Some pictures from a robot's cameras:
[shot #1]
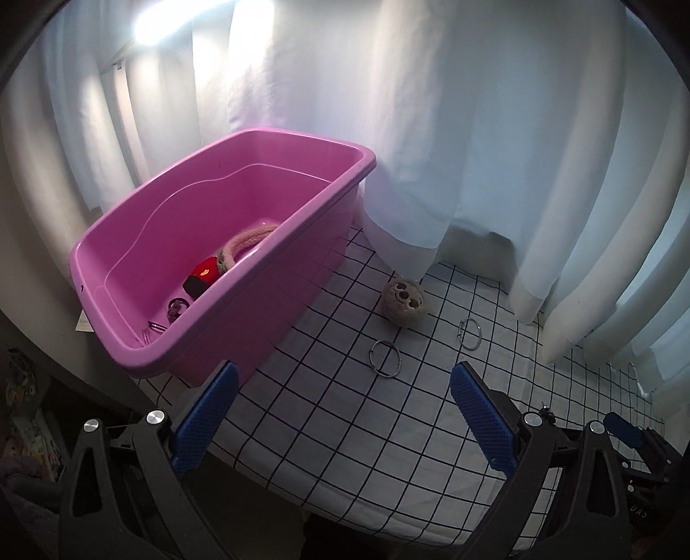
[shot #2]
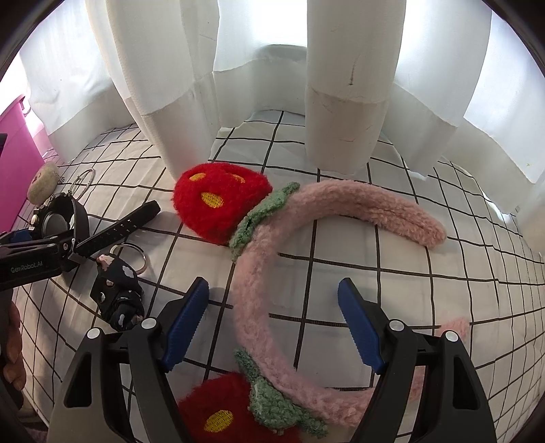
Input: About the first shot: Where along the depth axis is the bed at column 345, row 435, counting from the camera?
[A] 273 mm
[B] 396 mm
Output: A
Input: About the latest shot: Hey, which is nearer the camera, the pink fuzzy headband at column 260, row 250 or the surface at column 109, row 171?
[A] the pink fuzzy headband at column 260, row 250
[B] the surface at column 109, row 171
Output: A
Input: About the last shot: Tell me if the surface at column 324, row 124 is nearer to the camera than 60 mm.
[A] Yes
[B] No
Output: B
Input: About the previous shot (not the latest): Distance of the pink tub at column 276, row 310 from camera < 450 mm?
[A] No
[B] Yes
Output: B
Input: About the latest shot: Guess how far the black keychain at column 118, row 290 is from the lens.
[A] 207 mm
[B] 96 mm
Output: B
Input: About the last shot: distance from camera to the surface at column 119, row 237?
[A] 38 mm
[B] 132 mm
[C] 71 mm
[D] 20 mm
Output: B
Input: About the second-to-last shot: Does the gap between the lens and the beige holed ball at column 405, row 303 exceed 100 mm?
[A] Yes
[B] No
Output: A
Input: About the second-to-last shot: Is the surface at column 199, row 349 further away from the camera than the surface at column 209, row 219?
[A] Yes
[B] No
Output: B
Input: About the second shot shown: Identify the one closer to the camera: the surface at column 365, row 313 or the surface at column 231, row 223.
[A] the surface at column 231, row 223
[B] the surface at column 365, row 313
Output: B
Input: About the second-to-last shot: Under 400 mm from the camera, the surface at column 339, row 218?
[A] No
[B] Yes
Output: B
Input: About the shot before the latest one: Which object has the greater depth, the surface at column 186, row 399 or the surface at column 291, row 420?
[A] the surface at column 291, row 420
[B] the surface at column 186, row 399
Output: A
